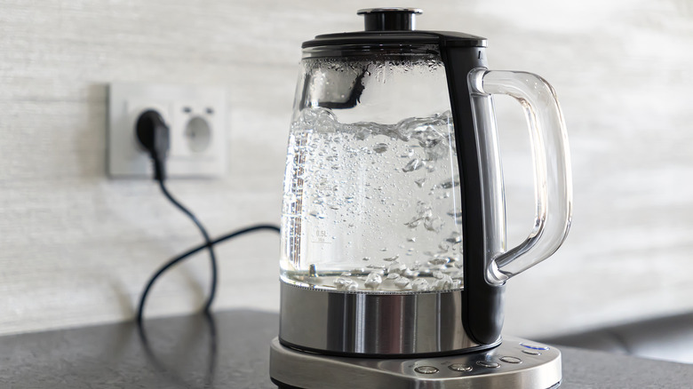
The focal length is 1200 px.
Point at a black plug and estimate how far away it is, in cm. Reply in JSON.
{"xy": [154, 140], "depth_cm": 115.5}
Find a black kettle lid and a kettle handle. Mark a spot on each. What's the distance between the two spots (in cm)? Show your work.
Black kettle lid: pixel (394, 32), depth ≈ 88.2 cm
Kettle handle: pixel (543, 167), depth ≈ 87.9 cm
Difference in the image plane ≈ 14.7 cm
Depth difference = 88.2 − 87.9 = 0.3 cm
Total distance = √(difference in the image plane² + depth difference²) = √(14.7² + 0.3²) = 14.7 cm
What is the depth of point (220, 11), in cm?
121.6
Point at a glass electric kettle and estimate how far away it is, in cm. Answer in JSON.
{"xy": [407, 192], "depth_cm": 89.3}
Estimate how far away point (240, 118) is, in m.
1.240
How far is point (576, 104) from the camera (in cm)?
153.4
